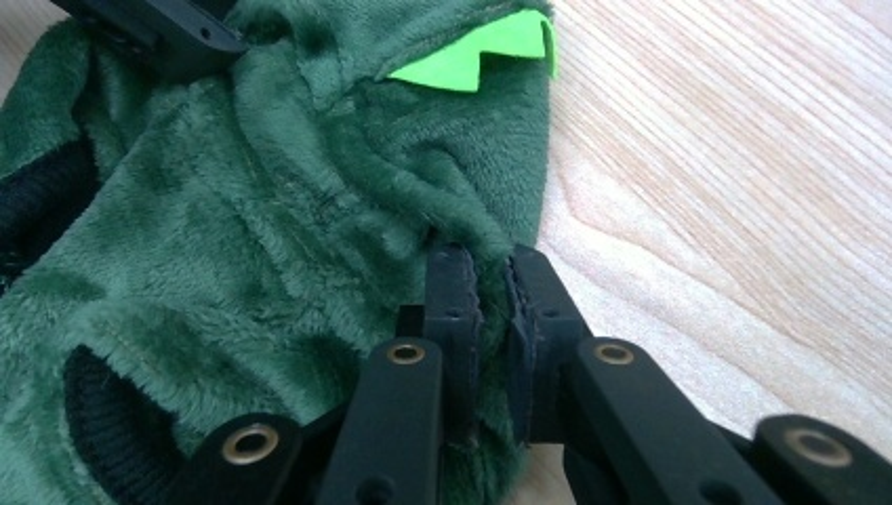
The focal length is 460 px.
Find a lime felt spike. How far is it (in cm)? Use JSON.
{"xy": [518, 36], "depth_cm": 10.4}
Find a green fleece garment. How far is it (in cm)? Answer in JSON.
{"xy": [293, 171], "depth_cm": 10.3}
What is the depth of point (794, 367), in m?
0.10
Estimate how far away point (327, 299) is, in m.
0.09
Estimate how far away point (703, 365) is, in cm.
10.4
